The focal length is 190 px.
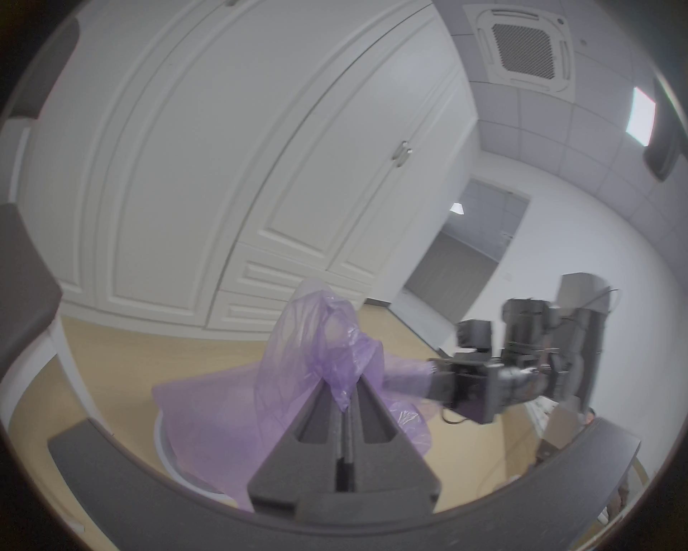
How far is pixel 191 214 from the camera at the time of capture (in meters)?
0.390

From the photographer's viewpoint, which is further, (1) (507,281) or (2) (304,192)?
(1) (507,281)

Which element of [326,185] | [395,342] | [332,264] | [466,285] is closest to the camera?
[326,185]

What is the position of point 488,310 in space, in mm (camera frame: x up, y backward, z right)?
(-412, -1856, 1726)

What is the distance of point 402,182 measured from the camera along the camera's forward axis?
2.555 ft

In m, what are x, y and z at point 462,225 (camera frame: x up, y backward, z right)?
(1.566, -5.055, 3.676)

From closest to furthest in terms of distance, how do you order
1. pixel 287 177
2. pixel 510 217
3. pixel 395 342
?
pixel 287 177
pixel 395 342
pixel 510 217

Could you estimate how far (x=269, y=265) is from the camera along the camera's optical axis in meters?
0.619

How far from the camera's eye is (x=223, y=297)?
575 mm

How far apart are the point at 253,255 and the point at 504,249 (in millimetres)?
6215

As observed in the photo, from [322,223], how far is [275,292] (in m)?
0.319

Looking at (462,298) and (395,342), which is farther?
(462,298)

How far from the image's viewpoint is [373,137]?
0.570 m

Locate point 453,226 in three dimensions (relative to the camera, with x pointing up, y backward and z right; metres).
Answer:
(1.649, -5.539, 3.656)

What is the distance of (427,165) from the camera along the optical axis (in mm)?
808

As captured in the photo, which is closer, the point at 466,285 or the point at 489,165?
the point at 489,165

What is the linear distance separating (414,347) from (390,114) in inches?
79.83

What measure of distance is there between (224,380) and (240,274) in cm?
37.8

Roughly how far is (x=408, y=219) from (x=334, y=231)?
48.4cm

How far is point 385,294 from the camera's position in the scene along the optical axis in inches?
99.72

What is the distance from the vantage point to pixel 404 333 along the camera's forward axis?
2.152m

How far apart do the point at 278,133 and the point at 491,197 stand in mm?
4339

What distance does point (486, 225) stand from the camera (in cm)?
401.3
